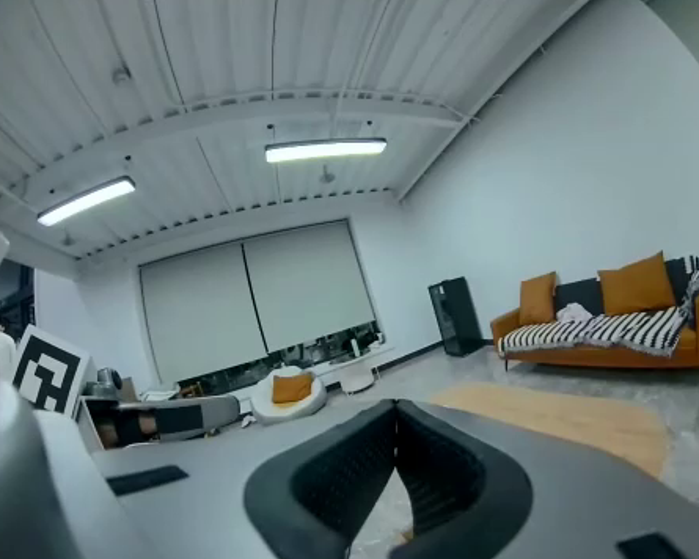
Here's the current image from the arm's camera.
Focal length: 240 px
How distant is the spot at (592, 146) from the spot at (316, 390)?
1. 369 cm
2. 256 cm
1
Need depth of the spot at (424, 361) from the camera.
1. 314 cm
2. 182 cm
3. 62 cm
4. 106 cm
1
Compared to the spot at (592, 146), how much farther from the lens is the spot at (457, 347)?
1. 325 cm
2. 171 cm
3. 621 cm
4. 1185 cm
2
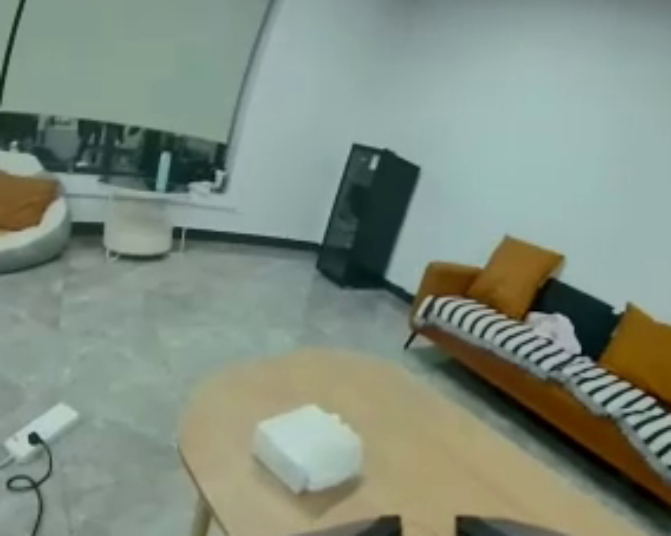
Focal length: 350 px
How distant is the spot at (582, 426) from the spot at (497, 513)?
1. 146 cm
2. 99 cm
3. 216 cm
2
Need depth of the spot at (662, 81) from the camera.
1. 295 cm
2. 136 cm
2
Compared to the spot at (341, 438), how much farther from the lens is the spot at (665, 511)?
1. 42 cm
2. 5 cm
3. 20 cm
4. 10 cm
1
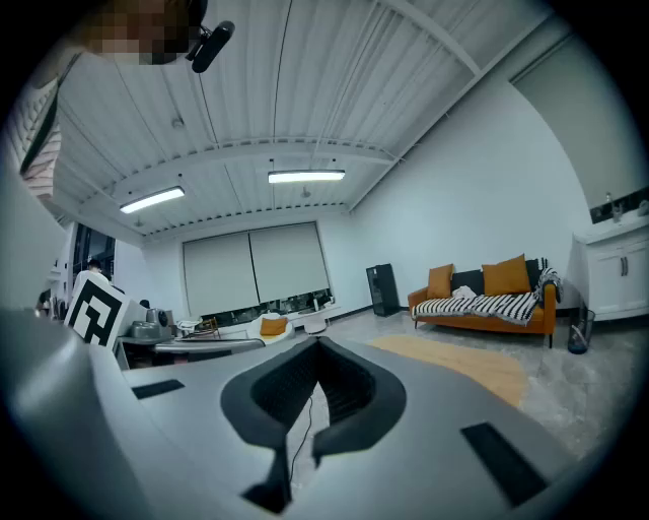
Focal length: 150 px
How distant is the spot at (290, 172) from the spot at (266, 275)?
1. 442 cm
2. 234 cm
2
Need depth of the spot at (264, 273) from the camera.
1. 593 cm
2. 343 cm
2
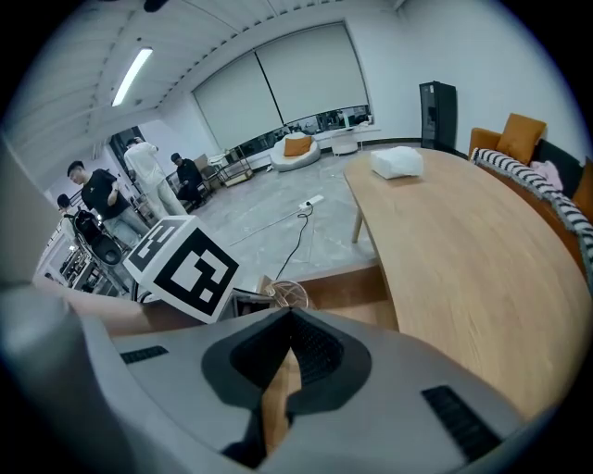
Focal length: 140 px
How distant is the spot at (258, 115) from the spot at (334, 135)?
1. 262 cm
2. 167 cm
2
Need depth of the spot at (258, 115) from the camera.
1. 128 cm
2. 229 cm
2
